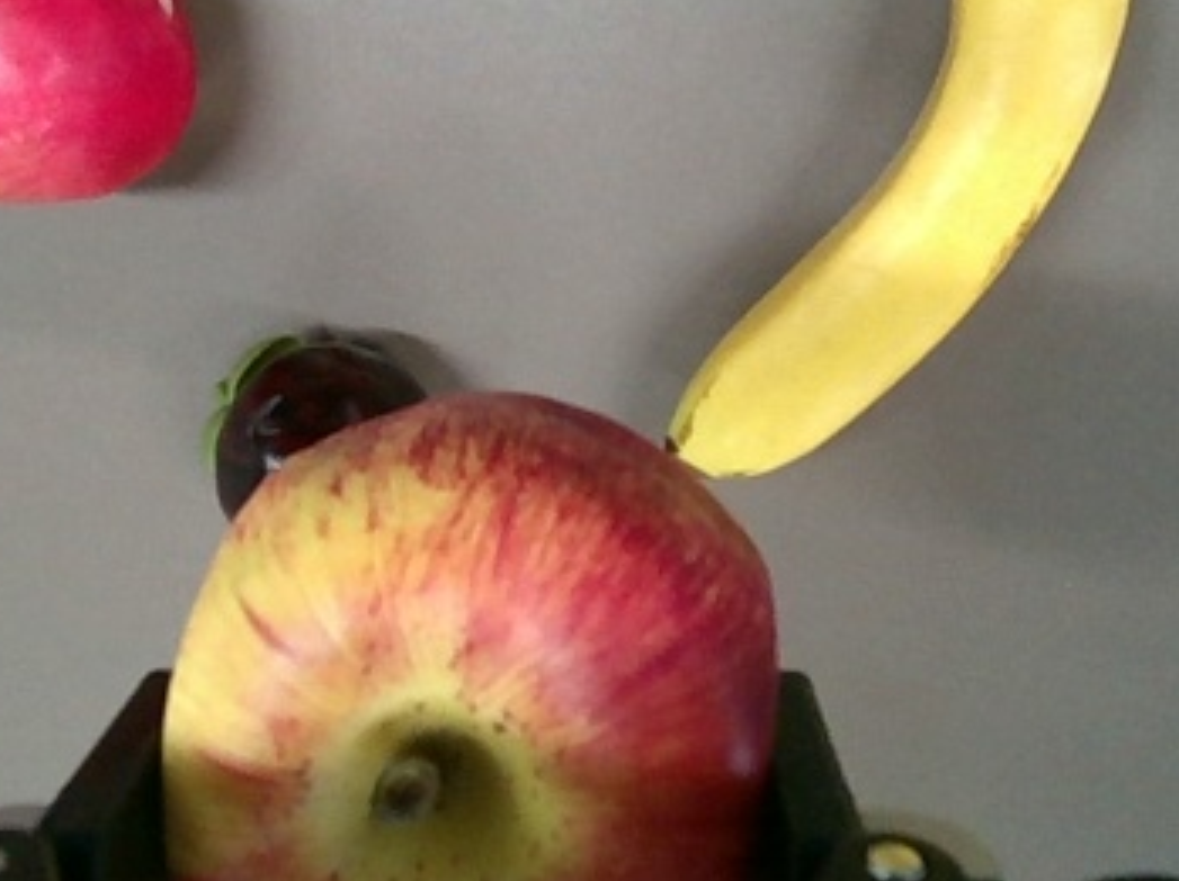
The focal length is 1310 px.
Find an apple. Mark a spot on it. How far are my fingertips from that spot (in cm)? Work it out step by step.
Where the fingertips would meet: at (472, 772), depth ≈ 16.4 cm
Apple: at (471, 727), depth ≈ 12.6 cm
Forward = object depth - fingertip depth = 12.6 - 16.4 = -3.8 cm
Right of the fingertips ≈ 0.2 cm
Down from the fingertips ≈ -1.9 cm
Total distance = √(forward² + right² + down²) = √((-3.8)² + 0.2² + (-1.9)²) = 4.3 cm
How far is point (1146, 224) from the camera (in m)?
0.32
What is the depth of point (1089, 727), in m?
0.36
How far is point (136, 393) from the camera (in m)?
0.38
